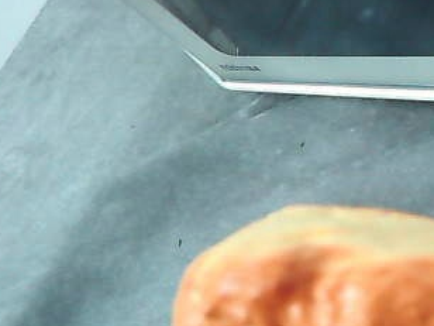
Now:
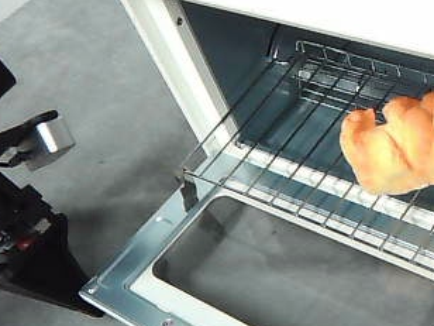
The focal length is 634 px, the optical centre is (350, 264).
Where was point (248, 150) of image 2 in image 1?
[250, 60]
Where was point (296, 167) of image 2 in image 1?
[301, 60]
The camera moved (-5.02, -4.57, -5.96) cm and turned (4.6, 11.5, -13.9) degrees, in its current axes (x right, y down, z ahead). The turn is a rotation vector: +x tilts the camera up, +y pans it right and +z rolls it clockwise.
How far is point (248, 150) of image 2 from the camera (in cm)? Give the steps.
In image 1: (250, 60)
Lens distortion: small
With the camera's turn undone = (250, 60) rotated by (-4.6, -11.5, 13.9) degrees = (167, 73)
Shift in x = 167 − 248 = -81 px
Pixels from centre = 167 − 350 = -183 px
Depth = (focal length × move right − pixels from centre × move ahead) / shift = (634 × (-5.02) − (-183) × (-5.96)) / (-81) = (-3182.68 − 1090.68) / (-81) = -4273.36 / (-81) = 52.8 cm
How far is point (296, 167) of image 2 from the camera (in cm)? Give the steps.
In image 1: (301, 60)
Lens distortion: small
With the camera's turn undone = (301, 60) rotated by (-4.6, -11.5, 13.9) degrees = (219, 88)
Shift in y = 88 − 167 = -79 px
Pixels from centre = 88 − 264 = -176 px
Depth = (focal length × move down − pixels from centre × move ahead) / shift = (634 × (-4.57) − (-176) × (-5.96)) / (-79) = (-2897.38 − 1048.96) / (-79) = -3946.34 / (-79) = 50.0 cm
